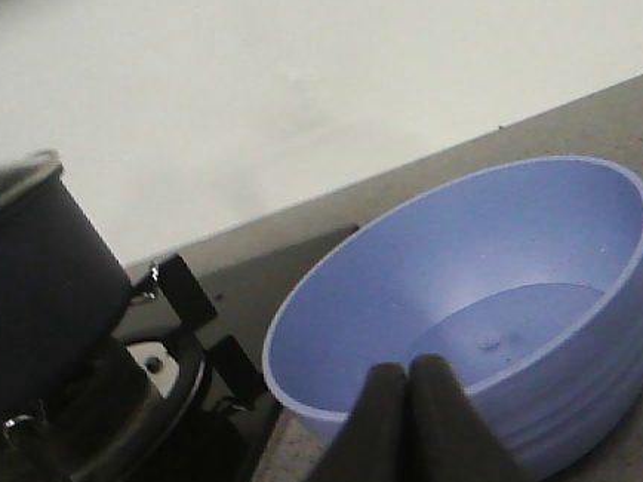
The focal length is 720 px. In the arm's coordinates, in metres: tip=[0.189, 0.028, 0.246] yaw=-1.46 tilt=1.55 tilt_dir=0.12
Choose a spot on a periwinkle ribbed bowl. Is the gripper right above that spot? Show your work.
Periwinkle ribbed bowl: pixel (517, 272)
Going straight down, the gripper lands: below the picture
Offset right in the picture ≈ 0.012 m
Offset up in the picture ≈ 0.199 m
Picture right, in the arm's axes = (cos(yaw), sin(yaw)) = (cos(-1.46), sin(-1.46)) = (0.111, -0.994)
Picture up, in the arm's axes = (-sin(yaw), cos(yaw)) = (0.994, 0.111)
Move = offset right × picture right + offset up × picture up = 0.012 × (0.111, -0.994) + 0.199 × (0.994, 0.111) = (0.199, 0.010) m
Goal = tip + move = (0.189, 0.028) + (0.199, 0.010) = (0.388, 0.038) m
Length of the move = √(0.199² + 0.010²) = 0.199 m
Lined up (within 0.02 m)? 0.199 ≥ 0.02, so no
